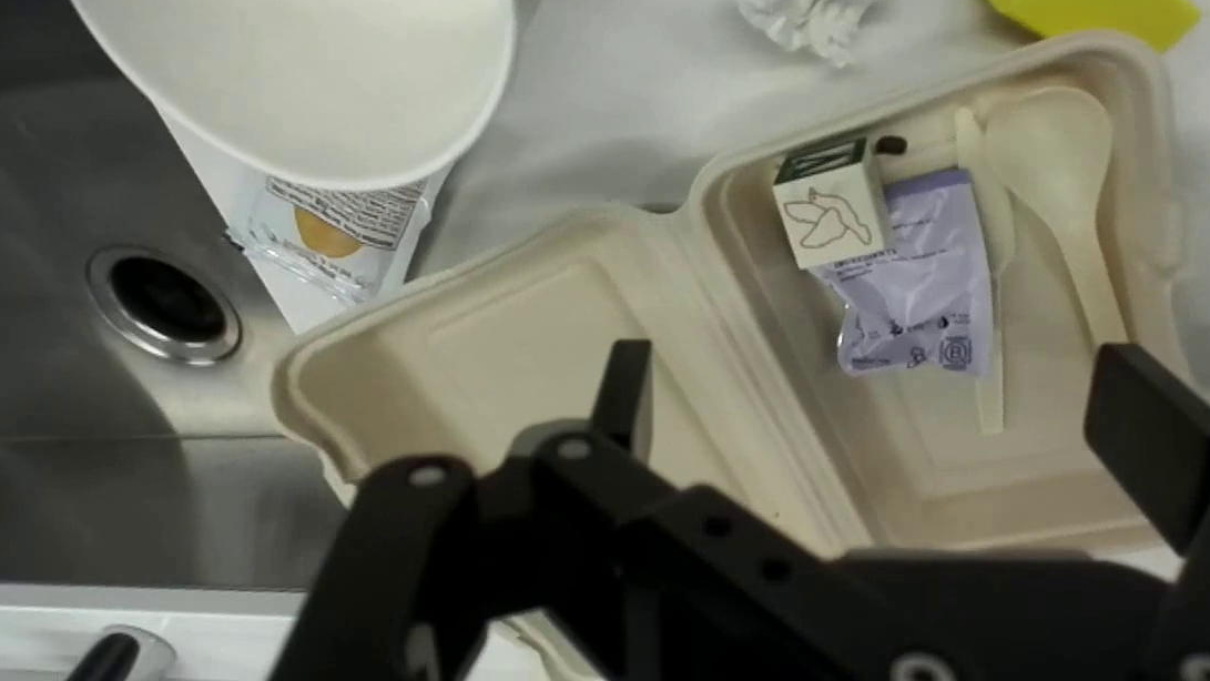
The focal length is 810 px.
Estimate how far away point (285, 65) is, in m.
0.184
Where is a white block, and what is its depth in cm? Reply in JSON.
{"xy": [829, 180], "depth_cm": 25.1}
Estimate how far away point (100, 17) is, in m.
0.158
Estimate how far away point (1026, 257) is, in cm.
28.8
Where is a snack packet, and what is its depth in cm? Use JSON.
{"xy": [913, 288], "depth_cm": 28.6}
